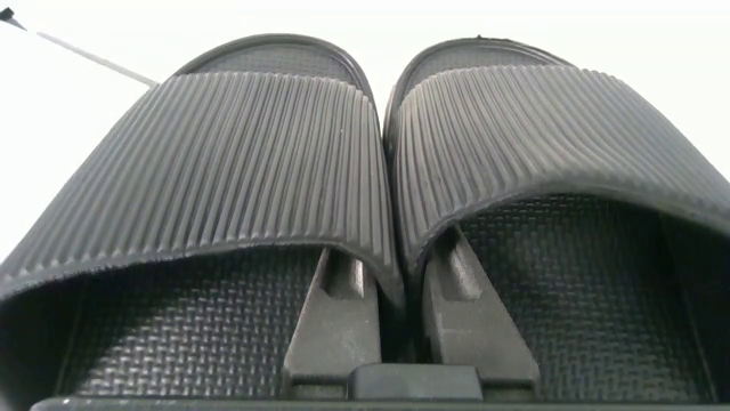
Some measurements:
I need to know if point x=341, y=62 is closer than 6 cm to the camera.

no

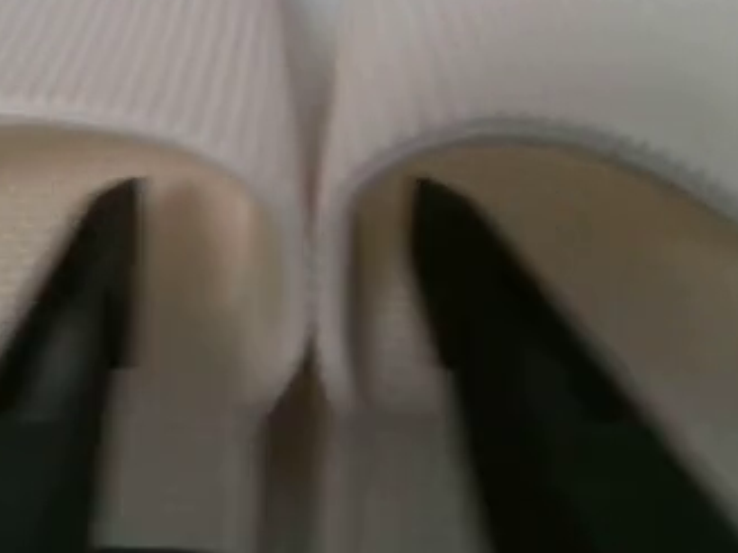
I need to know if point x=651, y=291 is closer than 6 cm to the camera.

no

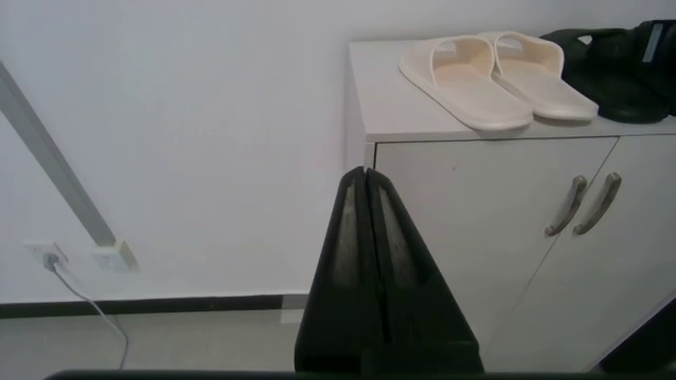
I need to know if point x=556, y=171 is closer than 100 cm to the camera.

yes

